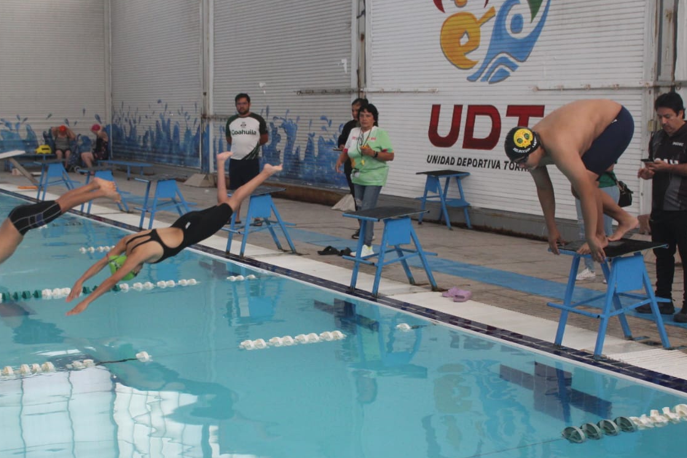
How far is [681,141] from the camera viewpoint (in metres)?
6.54

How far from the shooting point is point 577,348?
5916 mm

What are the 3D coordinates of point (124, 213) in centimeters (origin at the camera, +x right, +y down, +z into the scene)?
(-335, -24, 1352)

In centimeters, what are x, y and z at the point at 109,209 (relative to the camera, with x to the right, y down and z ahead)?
(-373, -30, 1411)

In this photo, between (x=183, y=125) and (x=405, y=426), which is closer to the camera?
(x=405, y=426)

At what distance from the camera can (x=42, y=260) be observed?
9.54 meters

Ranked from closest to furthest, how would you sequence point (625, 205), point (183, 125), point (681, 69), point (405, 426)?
point (405, 426)
point (625, 205)
point (681, 69)
point (183, 125)

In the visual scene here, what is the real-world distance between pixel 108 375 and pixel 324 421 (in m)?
1.52

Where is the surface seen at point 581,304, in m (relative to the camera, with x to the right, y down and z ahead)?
(1.56, 0.49, 5.90)

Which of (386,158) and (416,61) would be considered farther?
(416,61)

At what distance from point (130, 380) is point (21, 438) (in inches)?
41.1

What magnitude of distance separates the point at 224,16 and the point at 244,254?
9.58 meters

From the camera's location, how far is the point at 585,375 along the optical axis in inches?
214

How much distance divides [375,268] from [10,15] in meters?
16.7

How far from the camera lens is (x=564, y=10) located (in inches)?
421

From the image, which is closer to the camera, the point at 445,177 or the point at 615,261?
the point at 615,261

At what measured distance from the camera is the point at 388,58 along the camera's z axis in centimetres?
1360

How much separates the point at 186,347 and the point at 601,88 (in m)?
6.22

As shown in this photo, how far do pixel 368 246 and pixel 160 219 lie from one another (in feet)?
16.6

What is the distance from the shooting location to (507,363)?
570 cm

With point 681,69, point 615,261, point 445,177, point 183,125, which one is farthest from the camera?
point 183,125

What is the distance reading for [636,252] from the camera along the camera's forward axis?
5855mm

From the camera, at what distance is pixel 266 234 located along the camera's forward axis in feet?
37.6
